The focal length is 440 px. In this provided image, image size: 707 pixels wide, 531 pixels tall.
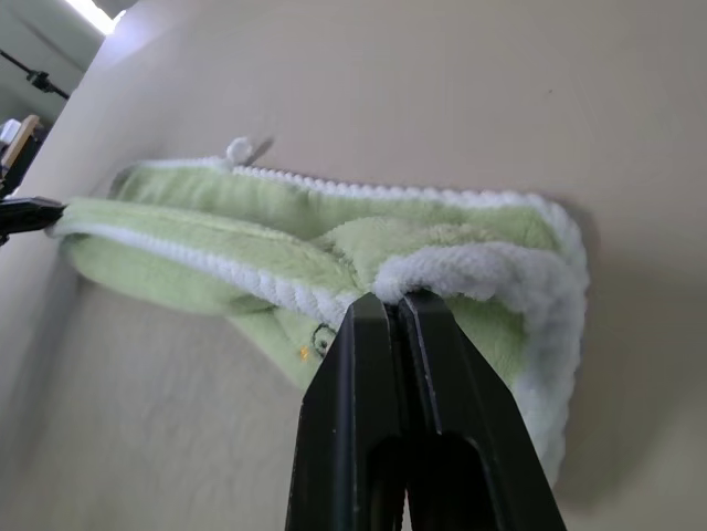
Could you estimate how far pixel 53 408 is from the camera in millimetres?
332

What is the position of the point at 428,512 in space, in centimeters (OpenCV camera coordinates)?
(1.1, 3.5, 6.2)

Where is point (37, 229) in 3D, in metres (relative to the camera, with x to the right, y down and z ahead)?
(-0.281, -0.033, 0.388)

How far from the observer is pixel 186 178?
13.53 inches

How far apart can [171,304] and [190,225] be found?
0.236 feet

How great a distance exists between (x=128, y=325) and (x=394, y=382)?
302 millimetres

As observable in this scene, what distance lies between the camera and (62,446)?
0.996 ft

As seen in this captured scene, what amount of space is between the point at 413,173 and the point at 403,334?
149 mm

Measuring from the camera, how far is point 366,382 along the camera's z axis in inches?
2.49

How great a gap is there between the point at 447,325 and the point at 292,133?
249 millimetres

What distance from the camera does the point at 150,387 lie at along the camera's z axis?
0.888 ft

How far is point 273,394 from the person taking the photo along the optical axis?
21.1cm

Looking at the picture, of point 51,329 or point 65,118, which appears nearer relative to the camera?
point 51,329

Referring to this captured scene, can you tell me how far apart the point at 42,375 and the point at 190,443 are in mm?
223

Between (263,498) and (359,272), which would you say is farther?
(263,498)

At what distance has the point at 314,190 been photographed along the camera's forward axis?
0.24m

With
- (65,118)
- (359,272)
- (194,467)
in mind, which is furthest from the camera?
(65,118)

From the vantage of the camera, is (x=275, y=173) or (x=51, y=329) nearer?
(x=275, y=173)

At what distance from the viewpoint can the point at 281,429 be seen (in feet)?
0.66

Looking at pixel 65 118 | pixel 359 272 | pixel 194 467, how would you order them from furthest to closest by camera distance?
1. pixel 65 118
2. pixel 194 467
3. pixel 359 272

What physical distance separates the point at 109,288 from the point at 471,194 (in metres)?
0.31

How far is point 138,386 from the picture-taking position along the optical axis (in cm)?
27.9

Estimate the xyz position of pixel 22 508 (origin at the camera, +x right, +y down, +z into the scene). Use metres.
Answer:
(-0.228, 0.169, 0.301)
